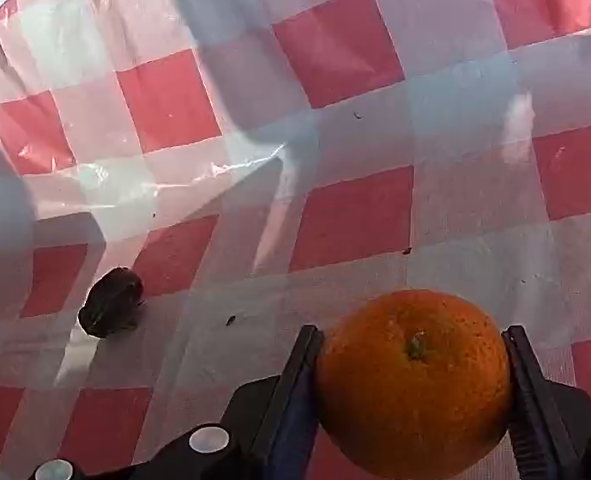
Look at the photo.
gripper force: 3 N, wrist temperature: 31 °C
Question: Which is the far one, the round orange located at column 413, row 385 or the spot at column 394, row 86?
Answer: The spot at column 394, row 86

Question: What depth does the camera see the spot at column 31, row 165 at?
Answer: ~34.1 centimeters

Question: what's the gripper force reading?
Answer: the gripper force reads 3 N.

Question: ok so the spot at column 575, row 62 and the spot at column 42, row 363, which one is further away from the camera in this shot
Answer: The spot at column 42, row 363

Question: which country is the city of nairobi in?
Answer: nairobi is in kenya.

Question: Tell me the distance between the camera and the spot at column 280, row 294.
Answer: ~22.7 centimeters

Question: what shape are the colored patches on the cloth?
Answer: roughly square

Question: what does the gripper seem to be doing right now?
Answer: grasping a piece of fruit

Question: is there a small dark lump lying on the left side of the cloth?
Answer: yes, there is

